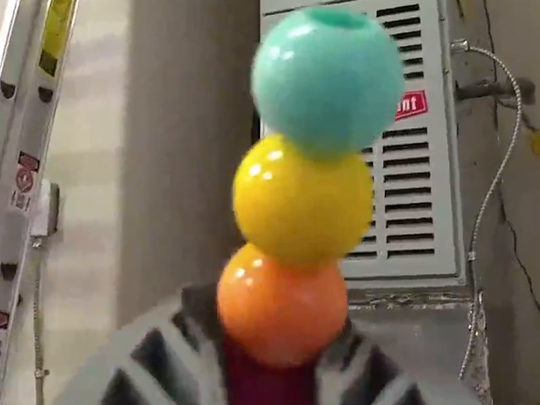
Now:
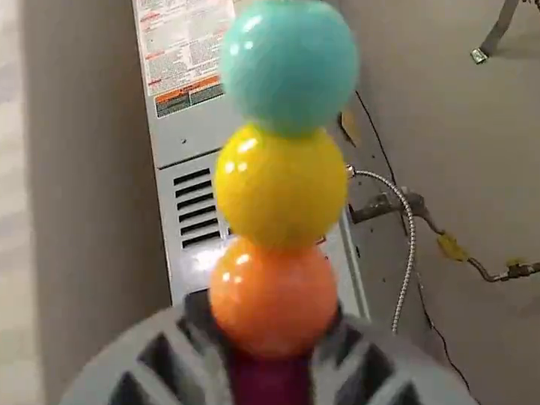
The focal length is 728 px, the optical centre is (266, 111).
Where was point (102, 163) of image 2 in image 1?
[202, 4]
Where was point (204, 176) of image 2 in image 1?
hidden
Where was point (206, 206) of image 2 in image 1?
hidden
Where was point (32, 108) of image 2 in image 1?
out of view
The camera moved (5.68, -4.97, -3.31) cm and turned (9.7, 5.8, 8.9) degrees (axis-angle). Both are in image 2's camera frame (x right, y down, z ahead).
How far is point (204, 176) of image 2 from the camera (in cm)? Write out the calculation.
Same point in image 1: hidden, so can't triangulate
Depth by eye: about 140.5 cm
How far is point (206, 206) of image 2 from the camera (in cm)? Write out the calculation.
Same point in image 1: hidden, so can't triangulate
Depth by eye: about 138.2 cm
